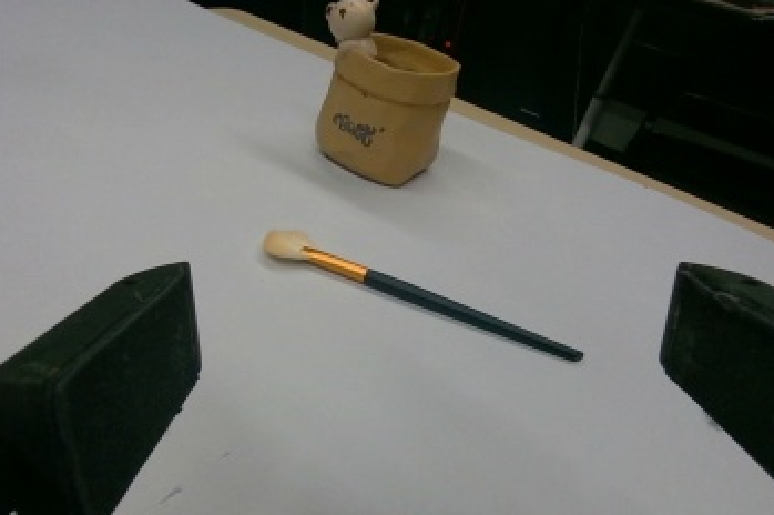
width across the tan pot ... 0.07 metres
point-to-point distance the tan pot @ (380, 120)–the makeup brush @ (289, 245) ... 0.10 metres
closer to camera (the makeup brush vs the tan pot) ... The makeup brush
